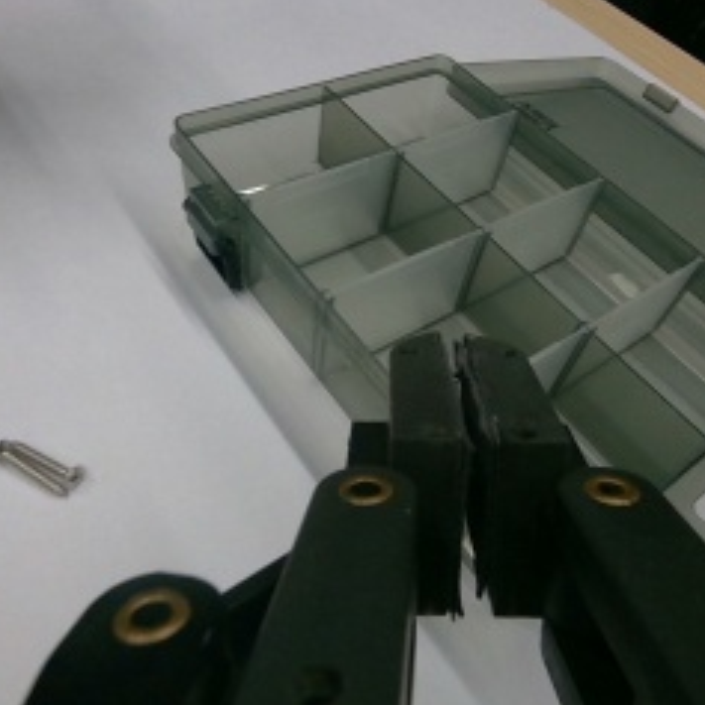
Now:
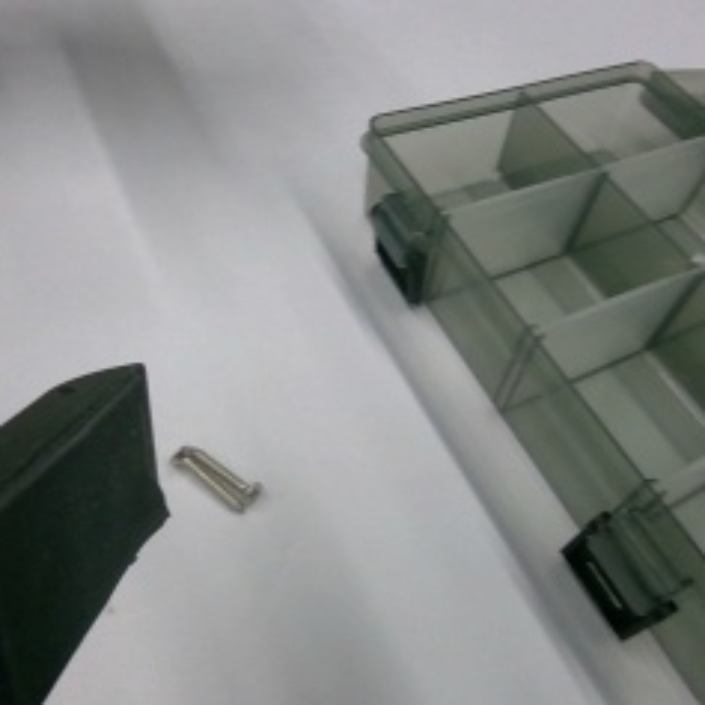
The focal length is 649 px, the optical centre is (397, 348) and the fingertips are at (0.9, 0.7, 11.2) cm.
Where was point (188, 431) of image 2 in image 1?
[8, 427]
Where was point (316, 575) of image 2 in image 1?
[140, 545]
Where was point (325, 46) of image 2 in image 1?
[149, 56]
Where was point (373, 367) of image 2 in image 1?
[197, 350]
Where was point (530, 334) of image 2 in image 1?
[323, 299]
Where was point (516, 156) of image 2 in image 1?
[332, 148]
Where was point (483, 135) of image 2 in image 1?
[295, 130]
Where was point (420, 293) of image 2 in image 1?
[240, 278]
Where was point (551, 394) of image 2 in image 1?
[347, 351]
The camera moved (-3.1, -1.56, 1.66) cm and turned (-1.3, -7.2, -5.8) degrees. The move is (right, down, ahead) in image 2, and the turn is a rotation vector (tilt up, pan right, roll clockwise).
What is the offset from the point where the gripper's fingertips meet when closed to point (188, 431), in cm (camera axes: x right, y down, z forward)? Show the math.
Match in image 1: (8, 427)
Lens distortion: small
Without the rotation = (8, 427) rotated by (1.3, 7.2, 5.8) degrees = (107, 374)
Parallax in x = 107 - 188 = -81 px
Pixels from centre = 107 - 397 = -290 px
Depth = (focal length · move right - pixels from centre · move ahead) / parallax = (649 · (-3.1) - (-290) · 1.66) / (-81) = (-2011.9 - (-481.4)) / (-81) = -1530.5 / (-81) = 18.9 cm
Right of the camera = (x - centre x) · depth / focal length = (188 - 397) · 18.9 / 649 = -6.1 cm
Down from the camera = (y - centre y) · depth / focal length = (431 - 348) · 18.9 / 649 = 2.4 cm
From the fingertips = (right, down, depth) - fingertips = (-6.1, 2.4, 18.9) - (0.9, 0.7, 11.2) = (-7.0, 1.7, 7.7) cm
Between the fingers? no
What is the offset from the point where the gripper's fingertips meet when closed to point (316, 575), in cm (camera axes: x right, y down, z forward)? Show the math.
Match in image 1: (140, 545)
Lens distortion: small
Without the rotation = (140, 545) rotated by (1.3, 7.2, 5.8) degrees = (215, 500)
Parallax in x = 215 - 316 = -101 px
Pixels from centre = 215 - 397 = -182 px
Depth = (focal length · move right - pixels from centre · move ahead) / parallax = (649 · (-3.1) - (-182) · 1.66) / (-101) = (-2011.9 - (-302.12)) / (-101) = -1709.78 / (-101) = 16.9 cm
Right of the camera = (x - centre x) · depth / focal length = (316 - 397) · 16.9 / 649 = -2.1 cm
Down from the camera = (y - centre y) · depth / focal length = (575 - 348) · 16.9 / 649 = 5.9 cm
From the fingertips = (right, down, depth) - fingertips = (-2.1, 5.9, 16.9) - (0.9, 0.7, 11.2) = (-3.0, 5.2, 5.7) cm
Between the fingers? no
